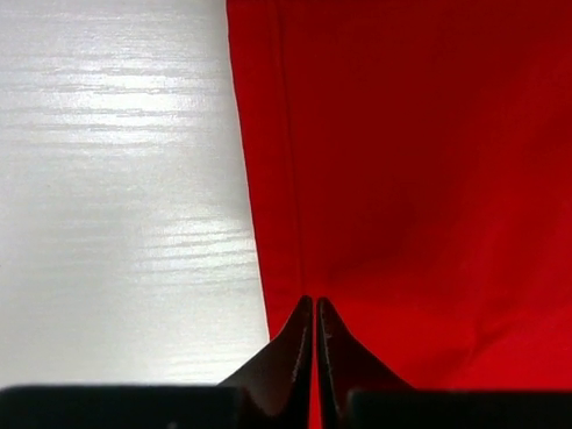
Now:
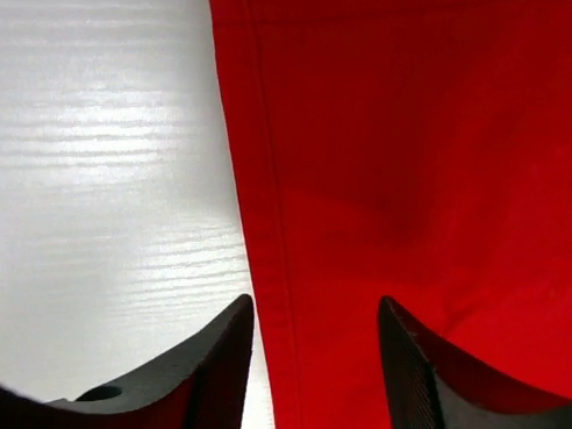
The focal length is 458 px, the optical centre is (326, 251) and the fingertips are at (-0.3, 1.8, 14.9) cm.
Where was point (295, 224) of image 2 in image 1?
[313, 233]
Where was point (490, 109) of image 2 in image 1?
[547, 110]
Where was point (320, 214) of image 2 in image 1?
[341, 223]
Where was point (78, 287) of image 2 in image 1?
[75, 289]
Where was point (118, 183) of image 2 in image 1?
[114, 178]
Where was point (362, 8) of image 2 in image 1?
out of view
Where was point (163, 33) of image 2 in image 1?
[168, 6]
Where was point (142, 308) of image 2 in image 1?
[144, 313]
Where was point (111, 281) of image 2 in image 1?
[110, 285]
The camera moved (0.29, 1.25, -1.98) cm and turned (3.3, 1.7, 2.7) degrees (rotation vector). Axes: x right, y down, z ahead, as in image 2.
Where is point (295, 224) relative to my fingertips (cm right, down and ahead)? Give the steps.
Same point in image 1: (313, 233)
Lens distortion: small
Without the rotation = (313, 233) rotated by (-3.3, -1.7, -2.7) degrees = (299, 260)
Parallax in y = 260 - 224 = 36 px
Pixels from centre = 260 - 251 = 9 px
Depth = (focal length * move down - pixels from centre * move ahead) / parallax = (458 * 1.25 - 9 * (-1.98)) / 36 = (572.5 - (-17.82)) / 36 = 590.32 / 36 = 16.4 cm
Right of the camera = (x - centre x) * depth / focal length = (295 - 326) * 16.4 / 458 = -1.1 cm
Down from the camera = (y - centre y) * depth / focal length = (224 - 251) * 16.4 / 458 = -1.0 cm
From the fingertips = (right, down, depth) - fingertips = (-1.1, -1.0, 16.4) - (-0.3, 1.8, 14.9) = (-0.8, -2.8, 1.5) cm
Is that point where the fingertips would close? no
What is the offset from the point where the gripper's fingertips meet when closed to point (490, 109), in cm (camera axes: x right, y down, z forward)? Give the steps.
Same point in image 1: (547, 110)
Lens distortion: small
Without the rotation = (547, 110) rotated by (-3.3, -1.7, -2.7) degrees = (521, 131)
Parallax in x = 521 - 490 = 31 px
Pixels from centre = 521 - 326 = 195 px
Depth = (focal length * move right - pixels from centre * move ahead) / parallax = (458 * 0.29 - 195 * (-1.98)) / 31 = (132.82 - (-386.1)) / 31 = 518.92 / 31 = 16.7 cm
Right of the camera = (x - centre x) * depth / focal length = (490 - 326) * 16.7 / 458 = 6.0 cm
Down from the camera = (y - centre y) * depth / focal length = (109 - 251) * 16.7 / 458 = -5.2 cm
From the fingertips = (right, down, depth) - fingertips = (6.0, -5.2, 16.7) - (-0.3, 1.8, 14.9) = (6.3, -7.0, 1.8) cm
Is that point where the fingertips would close? no
